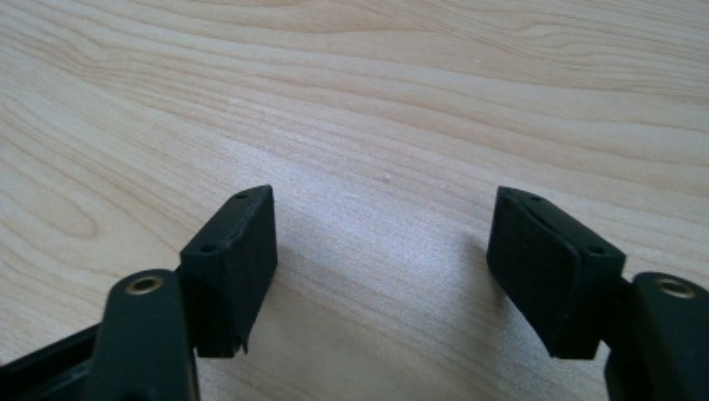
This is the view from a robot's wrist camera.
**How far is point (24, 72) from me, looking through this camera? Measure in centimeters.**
I'd estimate 14.2 cm.

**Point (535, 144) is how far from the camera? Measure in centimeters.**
The camera is 12.6 cm from point (535, 144).

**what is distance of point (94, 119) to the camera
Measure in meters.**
Roughly 0.131 m from the viewpoint.

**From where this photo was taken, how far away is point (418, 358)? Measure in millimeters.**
Approximately 93 mm.

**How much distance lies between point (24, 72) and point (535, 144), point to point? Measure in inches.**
Straight line: 7.7 in.

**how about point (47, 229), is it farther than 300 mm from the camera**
no

